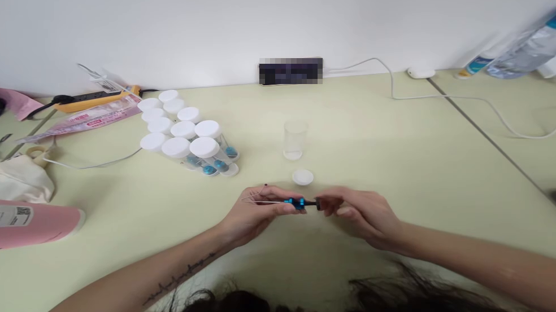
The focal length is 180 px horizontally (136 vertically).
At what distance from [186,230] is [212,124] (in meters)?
0.24

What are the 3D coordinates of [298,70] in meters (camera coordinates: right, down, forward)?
(0.050, -0.279, 0.411)

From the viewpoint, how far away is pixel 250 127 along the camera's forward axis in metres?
0.39

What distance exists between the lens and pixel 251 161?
350 millimetres

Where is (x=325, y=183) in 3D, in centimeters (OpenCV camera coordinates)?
(7.9, 6.0, 32.3)

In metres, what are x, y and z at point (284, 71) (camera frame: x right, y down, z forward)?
(0.015, -0.274, 0.405)

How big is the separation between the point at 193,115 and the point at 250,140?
0.476 feet

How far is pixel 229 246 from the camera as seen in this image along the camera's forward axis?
0.835 ft

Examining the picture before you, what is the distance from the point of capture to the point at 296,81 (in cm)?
41.6

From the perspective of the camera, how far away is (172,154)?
211 mm

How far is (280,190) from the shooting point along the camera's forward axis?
0.26 metres

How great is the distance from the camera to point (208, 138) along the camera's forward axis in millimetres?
220

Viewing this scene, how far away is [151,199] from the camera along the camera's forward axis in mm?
316

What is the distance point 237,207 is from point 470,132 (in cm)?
46.3

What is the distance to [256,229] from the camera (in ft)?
0.86

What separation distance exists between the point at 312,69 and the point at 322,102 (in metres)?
0.12
